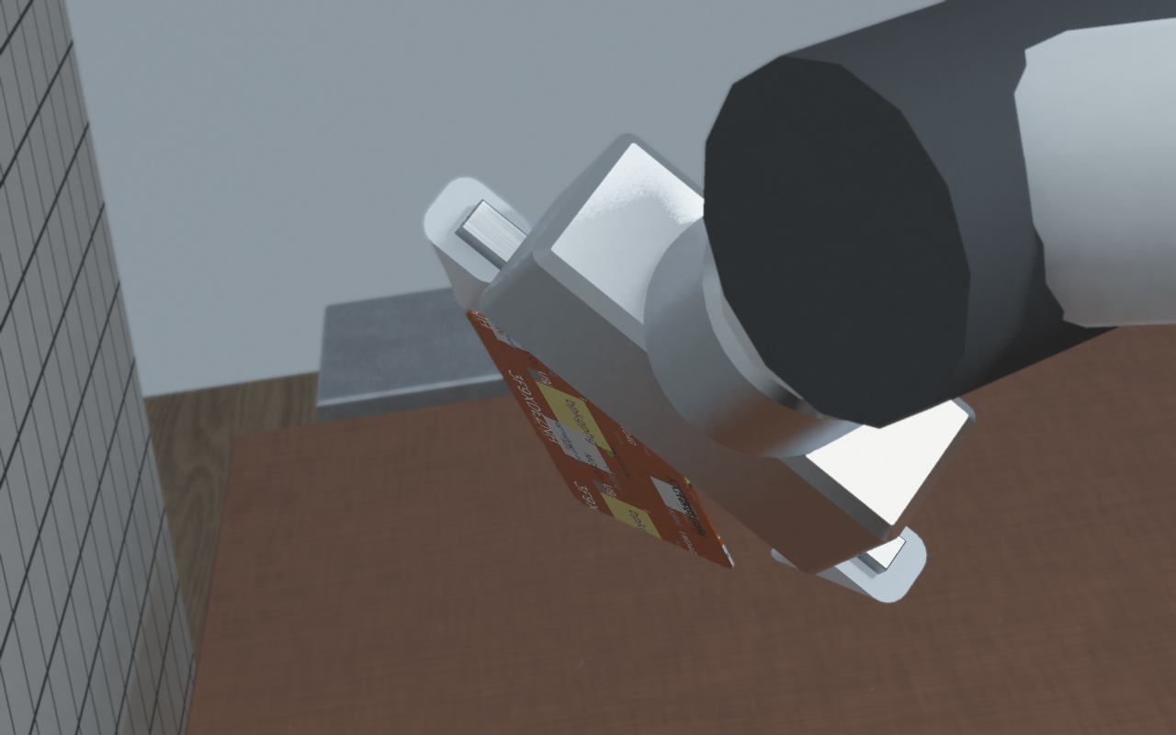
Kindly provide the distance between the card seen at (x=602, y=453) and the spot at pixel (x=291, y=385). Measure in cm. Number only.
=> 399.3
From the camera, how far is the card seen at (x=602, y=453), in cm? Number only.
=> 77.4
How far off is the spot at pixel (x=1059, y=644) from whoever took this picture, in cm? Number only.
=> 126.9
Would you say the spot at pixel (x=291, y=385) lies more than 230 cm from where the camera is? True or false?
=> True
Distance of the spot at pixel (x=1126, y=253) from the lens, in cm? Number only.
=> 50.1
